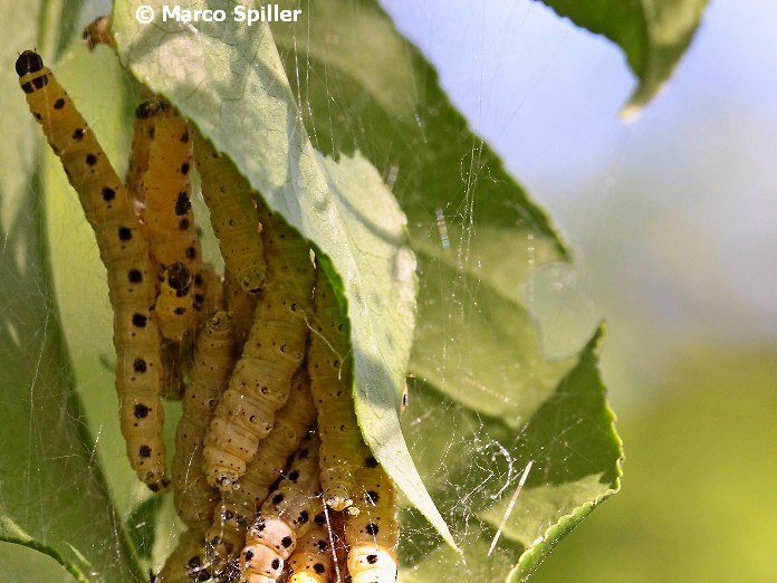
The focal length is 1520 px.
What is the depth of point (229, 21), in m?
0.060
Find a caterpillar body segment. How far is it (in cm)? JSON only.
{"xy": [116, 263], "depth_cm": 6.7}
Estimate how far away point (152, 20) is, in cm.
5.7
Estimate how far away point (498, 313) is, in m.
0.075
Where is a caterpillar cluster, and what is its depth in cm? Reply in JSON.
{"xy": [233, 384], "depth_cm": 6.2}
